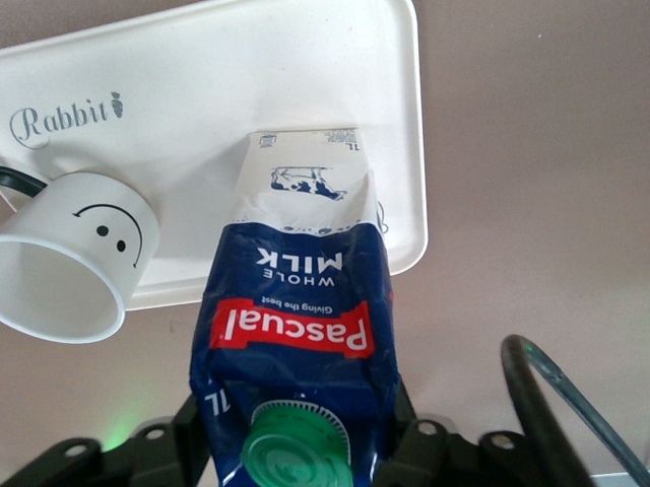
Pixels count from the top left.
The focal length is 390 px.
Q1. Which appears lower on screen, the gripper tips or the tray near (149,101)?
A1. The gripper tips

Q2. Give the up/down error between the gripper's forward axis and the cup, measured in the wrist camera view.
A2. Up by 2.0 inches

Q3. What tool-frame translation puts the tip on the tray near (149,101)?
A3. Left by 4.0 inches, up by 5.5 inches and forward by 4.1 inches

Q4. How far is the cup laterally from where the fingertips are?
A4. Left by 5.4 inches

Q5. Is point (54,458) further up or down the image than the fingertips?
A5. Down

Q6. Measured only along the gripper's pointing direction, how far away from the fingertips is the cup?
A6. 3.0 inches

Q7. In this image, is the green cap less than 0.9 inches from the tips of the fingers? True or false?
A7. False

